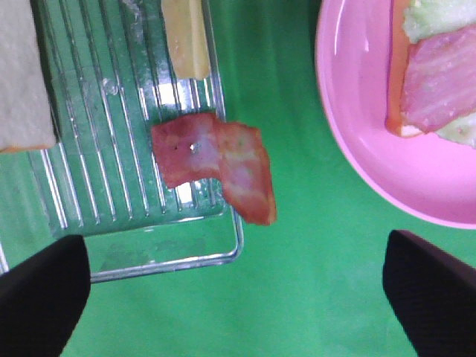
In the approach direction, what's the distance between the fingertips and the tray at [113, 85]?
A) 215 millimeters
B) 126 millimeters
B
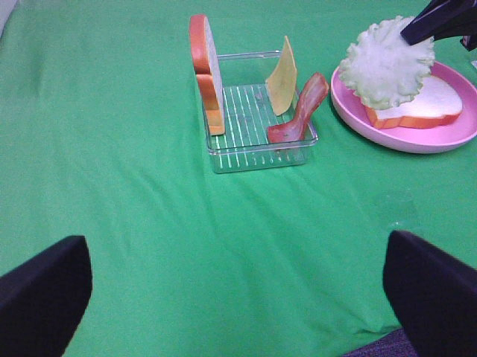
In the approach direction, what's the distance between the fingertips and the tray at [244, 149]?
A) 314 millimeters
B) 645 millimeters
A
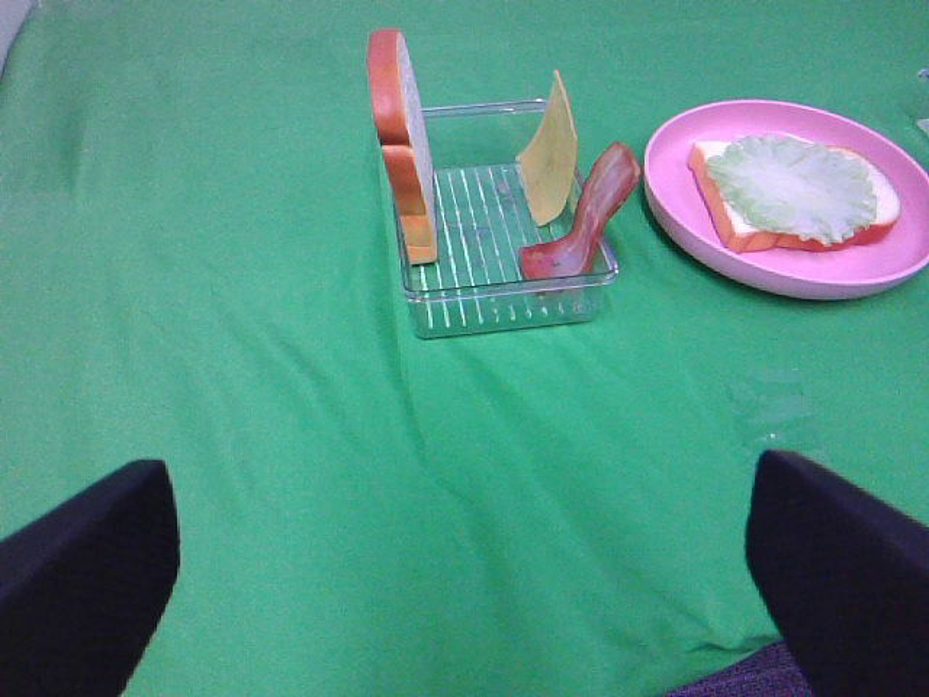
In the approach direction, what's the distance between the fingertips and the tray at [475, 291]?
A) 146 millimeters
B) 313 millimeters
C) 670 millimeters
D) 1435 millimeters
B
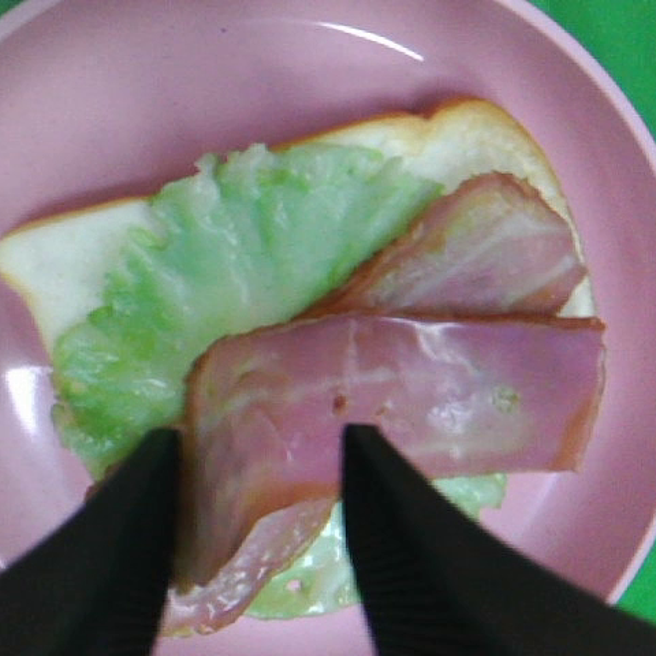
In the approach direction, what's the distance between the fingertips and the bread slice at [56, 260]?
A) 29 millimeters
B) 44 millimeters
B
